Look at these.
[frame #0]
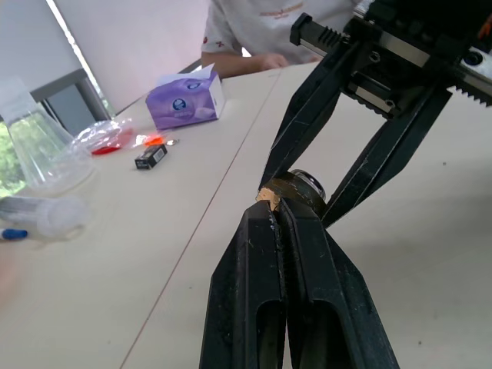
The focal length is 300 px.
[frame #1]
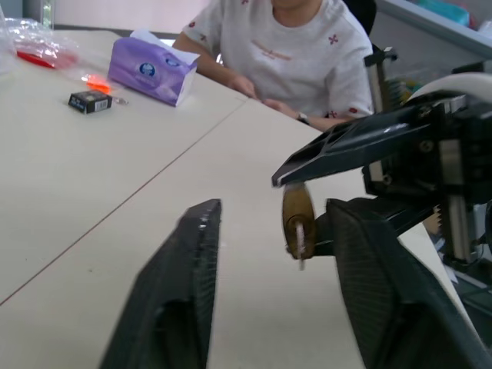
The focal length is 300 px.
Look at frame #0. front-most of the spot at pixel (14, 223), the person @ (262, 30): The spot at pixel (14, 223).
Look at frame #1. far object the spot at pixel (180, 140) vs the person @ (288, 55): The person @ (288, 55).
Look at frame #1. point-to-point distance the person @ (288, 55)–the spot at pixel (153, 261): 0.908 m.
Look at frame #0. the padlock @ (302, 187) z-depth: 0.104 m.
